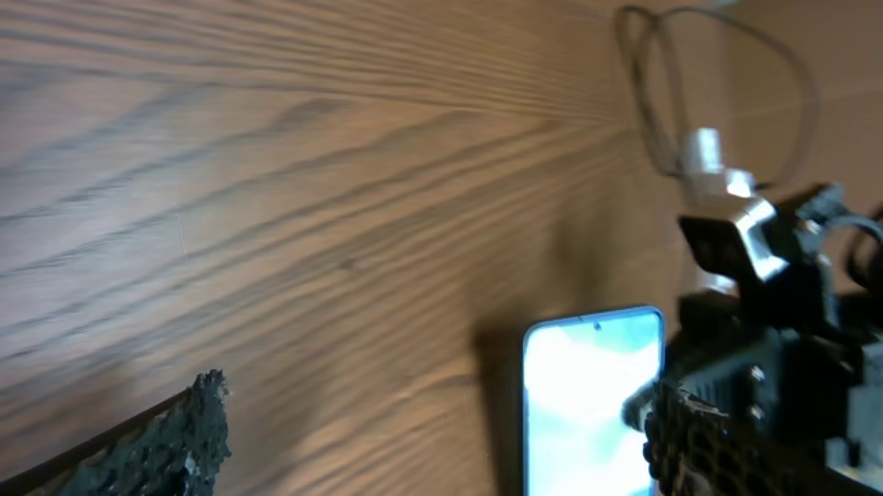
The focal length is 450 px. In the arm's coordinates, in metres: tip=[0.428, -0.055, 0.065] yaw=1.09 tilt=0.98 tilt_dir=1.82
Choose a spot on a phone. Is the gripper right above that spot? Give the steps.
Phone: at (593, 353)
Where the gripper would land: (266, 370)
Gap right in the image: about 0.152 m
Gap up in the image: about -0.002 m
Image right, in the arm's axes = (cos(yaw), sin(yaw)) = (cos(1.09), sin(1.09)) = (0.462, 0.887)
Image up, in the arm's axes = (-sin(yaw), cos(yaw)) = (-0.887, 0.462)
Move = gap right * image right + gap up * image up = 0.152 * (0.462, 0.887) + (-0.002) * (-0.887, 0.462) = (0.072, 0.134) m
Target = tip + move = (0.428, -0.055) + (0.072, 0.134) = (0.500, 0.079) m
Length of the move = sqrt(0.072^2 + 0.134^2) = 0.152 m
Lined up (within 0.02 m)? 0.152 >= 0.02, so no
